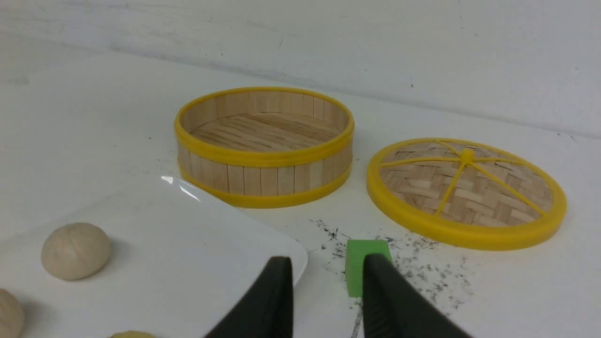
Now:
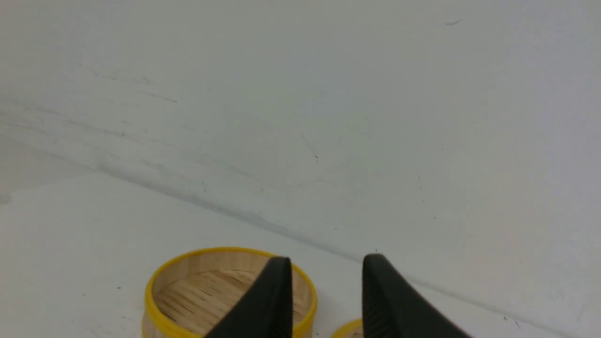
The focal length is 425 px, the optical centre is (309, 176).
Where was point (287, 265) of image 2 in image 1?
on the gripper
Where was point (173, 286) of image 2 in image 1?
[203, 128]
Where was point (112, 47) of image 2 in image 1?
out of view
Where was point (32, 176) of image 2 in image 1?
[44, 62]
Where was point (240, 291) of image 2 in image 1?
[274, 127]
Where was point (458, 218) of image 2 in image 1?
[504, 30]
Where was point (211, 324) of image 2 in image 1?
[248, 153]
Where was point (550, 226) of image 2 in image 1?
out of view
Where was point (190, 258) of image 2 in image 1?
[216, 99]
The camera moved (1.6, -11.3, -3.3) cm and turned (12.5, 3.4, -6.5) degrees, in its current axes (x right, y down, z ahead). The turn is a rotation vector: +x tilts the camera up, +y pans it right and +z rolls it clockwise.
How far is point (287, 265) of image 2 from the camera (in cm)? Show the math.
Same point in image 1: it moves with the camera, so can't triangulate
Depth ≈ 10.7 cm
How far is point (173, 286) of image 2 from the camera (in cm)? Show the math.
Same point in image 1: (203, 128)
Lens distortion: small
Corrected for the turn = (203, 128) rotated by (-12.5, -3.4, 6.5) degrees = (177, 208)
Shift in y = 208 - 286 = -78 px
Pixels from centre = 208 - 176 = 32 px
Depth = (focal length × move down - pixels from centre × move ahead) / shift = (425 × (-11.3) - 32 × (-3.3)) / (-78) = (-4802.5 - (-105.6)) / (-78) = -4696.9 / (-78) = 60.2 cm
